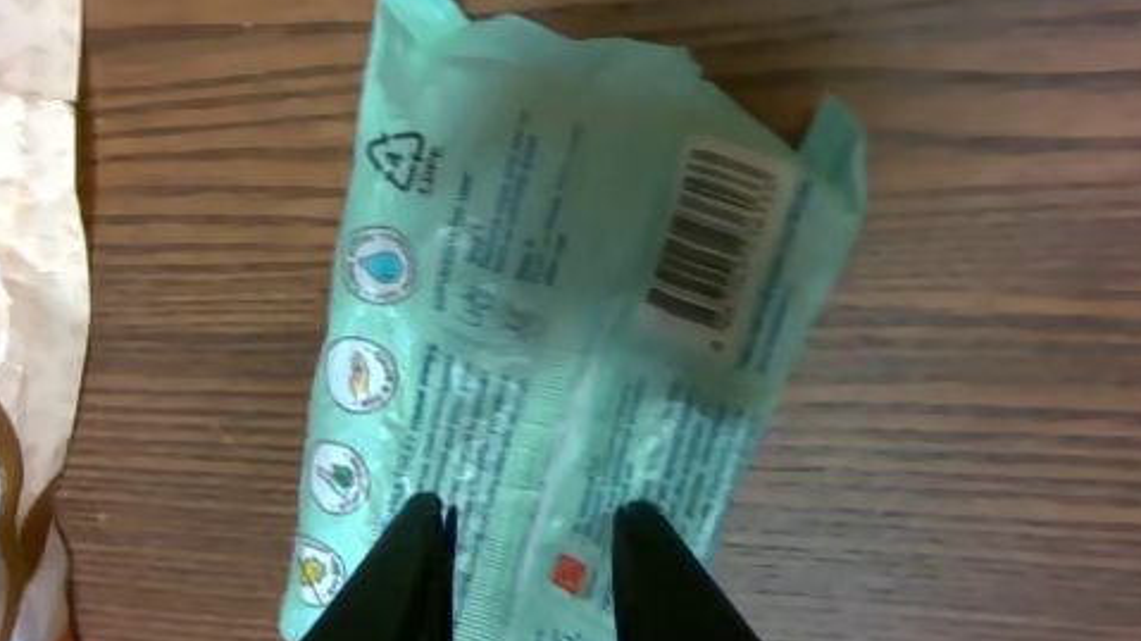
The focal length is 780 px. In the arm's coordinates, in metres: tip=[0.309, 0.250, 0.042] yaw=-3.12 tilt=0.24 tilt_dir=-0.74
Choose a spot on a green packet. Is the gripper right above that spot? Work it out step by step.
Green packet: at (563, 282)
Going straight down, the gripper lands at: (570, 483)
Error right in the image ≈ -0.001 m
Error up in the image ≈ 0.029 m
Image right, in the arm's axes = (cos(yaw), sin(yaw)) = (cos(-3.12), sin(-3.12)) = (-1.000, -0.022)
Image up, in the arm's axes = (-sin(yaw), cos(yaw)) = (0.022, -1.000)
Move = error right × image right + error up × image up = -0.001 × (-1.000, -0.022) + 0.029 × (0.022, -1.000) = (0.002, -0.029) m
New position = tip + move = (0.309, 0.250) + (0.002, -0.029) = (0.311, 0.221) m
Length of the move = √(0.002² + (-0.029)²) = 0.029 m
Lined up (within 0.02 m)? 0.029 ≥ 0.02, so no
